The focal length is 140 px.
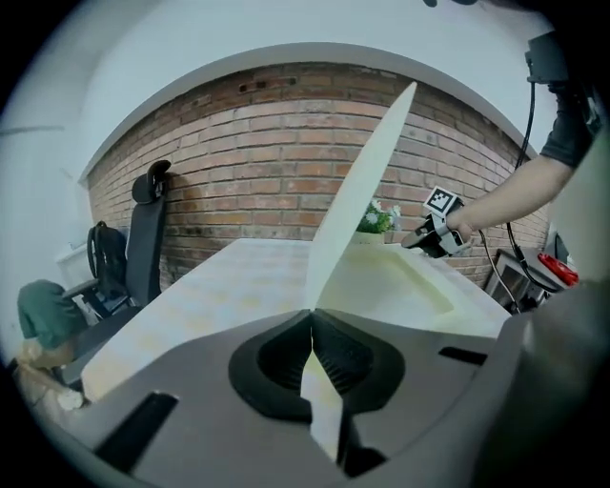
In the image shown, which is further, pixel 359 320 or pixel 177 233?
pixel 177 233

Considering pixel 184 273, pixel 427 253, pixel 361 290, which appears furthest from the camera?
pixel 184 273

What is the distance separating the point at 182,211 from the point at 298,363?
79.4 centimetres

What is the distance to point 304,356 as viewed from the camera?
0.296 ft

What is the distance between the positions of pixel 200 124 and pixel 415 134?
0.870m

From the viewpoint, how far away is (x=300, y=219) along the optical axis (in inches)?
21.32

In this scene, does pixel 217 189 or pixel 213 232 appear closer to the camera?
pixel 217 189

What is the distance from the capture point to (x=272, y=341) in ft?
0.216

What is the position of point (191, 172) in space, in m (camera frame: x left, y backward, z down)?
(0.509, -0.498, -0.307)

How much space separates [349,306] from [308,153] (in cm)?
48.4

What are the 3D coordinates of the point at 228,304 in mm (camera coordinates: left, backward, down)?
(153, -249, 124)

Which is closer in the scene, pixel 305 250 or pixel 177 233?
pixel 305 250

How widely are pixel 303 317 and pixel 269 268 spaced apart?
301 mm

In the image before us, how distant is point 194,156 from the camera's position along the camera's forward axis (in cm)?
47.6

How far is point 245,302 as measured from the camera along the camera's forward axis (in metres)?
0.258

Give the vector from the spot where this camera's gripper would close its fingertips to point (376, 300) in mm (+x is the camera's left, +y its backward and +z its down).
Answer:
(-129, -147, 64)

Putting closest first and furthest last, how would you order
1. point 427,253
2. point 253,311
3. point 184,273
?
point 253,311
point 427,253
point 184,273

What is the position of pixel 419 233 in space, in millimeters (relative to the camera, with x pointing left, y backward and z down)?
(-298, -323, -22)

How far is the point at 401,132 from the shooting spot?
0.403 meters

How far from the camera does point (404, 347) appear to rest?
5.0 cm

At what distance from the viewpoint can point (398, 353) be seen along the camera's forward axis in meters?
0.047

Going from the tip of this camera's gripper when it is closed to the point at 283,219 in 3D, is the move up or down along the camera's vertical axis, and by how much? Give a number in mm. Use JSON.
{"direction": "up", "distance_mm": 137}

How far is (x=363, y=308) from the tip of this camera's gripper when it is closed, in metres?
0.175

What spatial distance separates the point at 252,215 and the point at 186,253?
0.461 meters

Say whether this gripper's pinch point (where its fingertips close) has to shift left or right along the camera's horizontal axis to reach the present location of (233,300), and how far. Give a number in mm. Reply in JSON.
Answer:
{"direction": "left", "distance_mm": 156}

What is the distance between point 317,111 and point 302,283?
0.566m

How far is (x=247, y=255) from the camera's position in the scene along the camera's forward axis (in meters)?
0.446
